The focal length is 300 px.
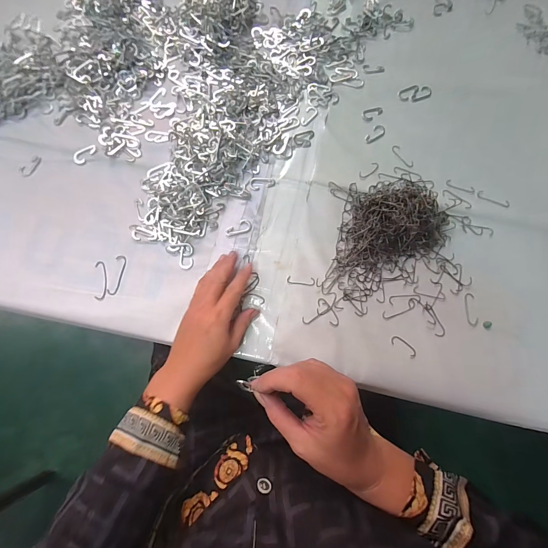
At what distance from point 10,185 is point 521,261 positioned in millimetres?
733

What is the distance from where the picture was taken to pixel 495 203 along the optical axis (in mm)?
431

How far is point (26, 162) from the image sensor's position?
1.463 feet

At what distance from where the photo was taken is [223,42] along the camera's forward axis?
1.542 ft

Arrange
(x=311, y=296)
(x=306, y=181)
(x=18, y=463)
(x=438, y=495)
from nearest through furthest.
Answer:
(x=438, y=495), (x=311, y=296), (x=306, y=181), (x=18, y=463)

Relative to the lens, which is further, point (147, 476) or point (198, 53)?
point (198, 53)

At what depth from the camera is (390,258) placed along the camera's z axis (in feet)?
1.33

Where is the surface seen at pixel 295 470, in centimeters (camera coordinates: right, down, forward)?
(2.0, 18.4, 28.2)

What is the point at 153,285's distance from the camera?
40.0 cm

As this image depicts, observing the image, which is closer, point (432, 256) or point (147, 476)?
point (147, 476)

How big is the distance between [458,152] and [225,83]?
1.229ft

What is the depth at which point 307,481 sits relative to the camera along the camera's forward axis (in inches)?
10.46

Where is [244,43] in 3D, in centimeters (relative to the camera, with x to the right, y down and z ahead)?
(-4.9, -38.6, 50.4)

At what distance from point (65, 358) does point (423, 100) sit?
5.234 ft

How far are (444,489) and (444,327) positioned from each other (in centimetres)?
19.4

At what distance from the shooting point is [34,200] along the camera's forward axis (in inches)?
17.04

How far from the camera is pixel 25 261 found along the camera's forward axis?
1.326 feet

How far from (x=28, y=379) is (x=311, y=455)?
151.9 cm

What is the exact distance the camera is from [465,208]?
42.5 centimetres

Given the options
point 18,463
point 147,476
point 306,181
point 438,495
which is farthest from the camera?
point 18,463

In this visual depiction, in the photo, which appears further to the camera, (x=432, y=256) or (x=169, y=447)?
(x=432, y=256)

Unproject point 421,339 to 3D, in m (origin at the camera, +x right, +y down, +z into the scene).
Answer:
(0.189, 0.084, 0.385)

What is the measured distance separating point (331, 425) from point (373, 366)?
18.1 cm
